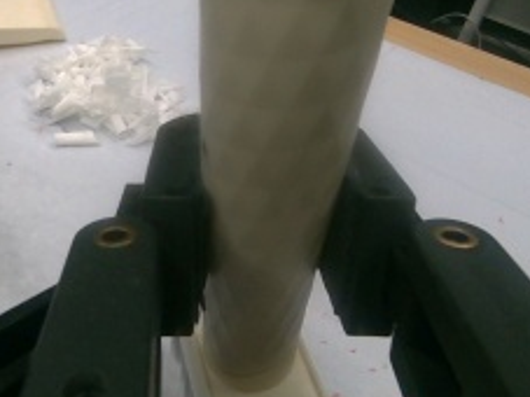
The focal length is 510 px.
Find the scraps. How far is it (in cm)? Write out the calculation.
Position in the image: (99, 89)
Endpoints: (31, 94), (180, 87)
Apparent size = sqrt((180 - 31)^2 + (94 - 87)^2) = 149 px
Actual size ≈ 10.9 cm
Depth = focal length * actual size / apparent size = 510 * 10.9 / 149 = 37.3 cm
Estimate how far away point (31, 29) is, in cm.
41.0
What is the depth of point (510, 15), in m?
1.518
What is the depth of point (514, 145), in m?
0.372
